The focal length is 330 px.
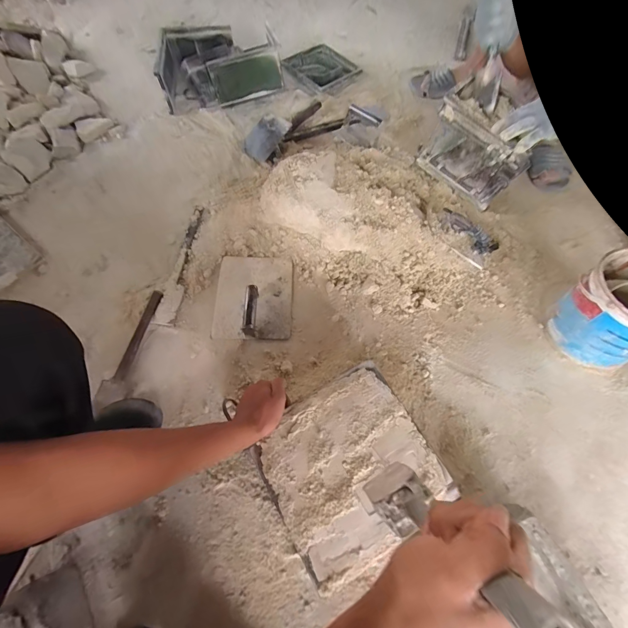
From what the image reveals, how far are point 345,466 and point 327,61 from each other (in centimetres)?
119.3

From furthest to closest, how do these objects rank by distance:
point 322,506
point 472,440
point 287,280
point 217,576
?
point 287,280 > point 472,440 > point 217,576 > point 322,506

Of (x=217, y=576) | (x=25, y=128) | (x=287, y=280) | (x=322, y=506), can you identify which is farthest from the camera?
(x=25, y=128)

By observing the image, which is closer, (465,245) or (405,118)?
(465,245)

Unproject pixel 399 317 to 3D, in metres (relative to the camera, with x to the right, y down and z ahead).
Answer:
(0.189, 0.009, 0.721)

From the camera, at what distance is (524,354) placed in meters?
0.704

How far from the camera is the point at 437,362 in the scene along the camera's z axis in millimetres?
683

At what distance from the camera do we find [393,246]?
0.734 meters

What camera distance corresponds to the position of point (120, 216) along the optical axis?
32.15 inches

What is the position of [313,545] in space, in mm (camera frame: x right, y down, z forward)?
(-1, 316, 446)

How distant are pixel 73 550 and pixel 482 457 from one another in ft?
2.380

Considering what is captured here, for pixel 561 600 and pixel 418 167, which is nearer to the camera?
pixel 561 600

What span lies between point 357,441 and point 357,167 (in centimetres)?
62.7

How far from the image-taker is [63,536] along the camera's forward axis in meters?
0.547

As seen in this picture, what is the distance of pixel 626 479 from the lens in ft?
1.934

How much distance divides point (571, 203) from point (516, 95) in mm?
362

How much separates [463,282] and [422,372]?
262mm

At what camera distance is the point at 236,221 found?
77.3 cm

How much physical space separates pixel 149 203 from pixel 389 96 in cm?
79.6

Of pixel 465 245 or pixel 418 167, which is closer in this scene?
pixel 465 245

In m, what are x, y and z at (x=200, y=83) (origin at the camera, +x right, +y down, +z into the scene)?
(-0.314, -0.641, 0.906)

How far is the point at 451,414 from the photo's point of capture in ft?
2.089

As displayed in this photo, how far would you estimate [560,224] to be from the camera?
0.861 meters
